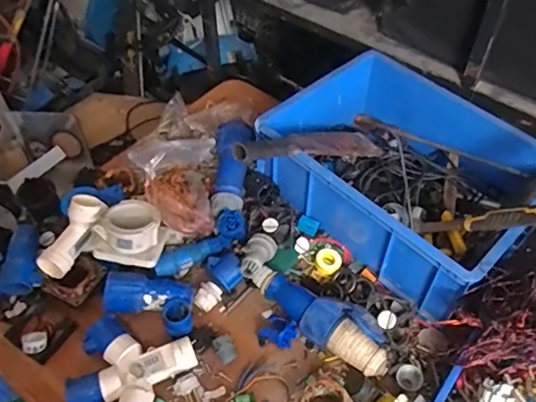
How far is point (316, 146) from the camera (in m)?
0.926
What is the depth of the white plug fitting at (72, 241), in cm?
87.8
